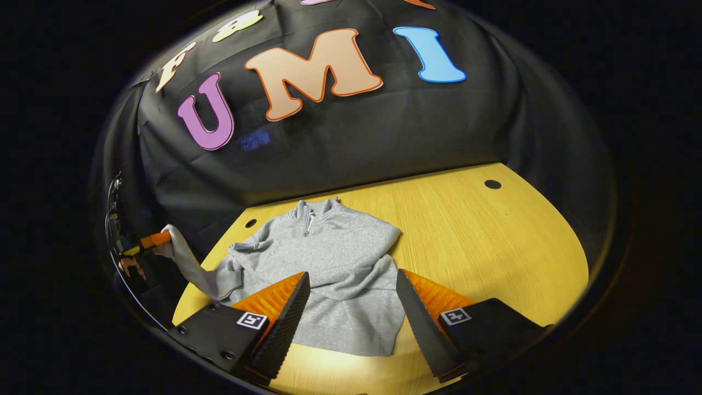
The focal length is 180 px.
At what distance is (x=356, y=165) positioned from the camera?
22.67 inches

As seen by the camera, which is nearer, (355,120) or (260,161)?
(355,120)

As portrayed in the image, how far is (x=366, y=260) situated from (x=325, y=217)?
236 millimetres

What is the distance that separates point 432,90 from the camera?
0.392 m

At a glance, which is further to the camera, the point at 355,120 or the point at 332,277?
the point at 355,120

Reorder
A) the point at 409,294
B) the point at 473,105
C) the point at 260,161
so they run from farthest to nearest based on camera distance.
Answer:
the point at 260,161 → the point at 473,105 → the point at 409,294

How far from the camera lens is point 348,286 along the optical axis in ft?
0.859

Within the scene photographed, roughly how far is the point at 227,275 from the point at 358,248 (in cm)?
36.0

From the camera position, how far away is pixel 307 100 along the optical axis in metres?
0.444

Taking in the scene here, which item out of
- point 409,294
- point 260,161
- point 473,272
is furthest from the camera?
point 260,161

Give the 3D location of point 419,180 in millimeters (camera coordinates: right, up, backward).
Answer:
(229, 82, -560)

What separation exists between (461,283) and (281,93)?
27.80 inches

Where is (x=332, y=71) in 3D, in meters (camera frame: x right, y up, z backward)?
(-0.058, 0.442, -0.385)

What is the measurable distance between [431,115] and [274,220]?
64.5cm

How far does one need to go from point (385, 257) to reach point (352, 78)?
1.784 ft

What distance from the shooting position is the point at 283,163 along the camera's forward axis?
0.587 m

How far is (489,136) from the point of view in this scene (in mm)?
432

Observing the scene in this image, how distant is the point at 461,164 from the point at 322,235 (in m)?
0.530

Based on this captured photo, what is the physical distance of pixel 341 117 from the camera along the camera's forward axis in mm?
481

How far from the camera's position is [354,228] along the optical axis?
0.390 m

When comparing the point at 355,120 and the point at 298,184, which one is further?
the point at 298,184

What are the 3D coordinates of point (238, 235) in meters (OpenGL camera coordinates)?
(-0.457, -0.151, -0.594)

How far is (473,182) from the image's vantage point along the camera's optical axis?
0.452 m
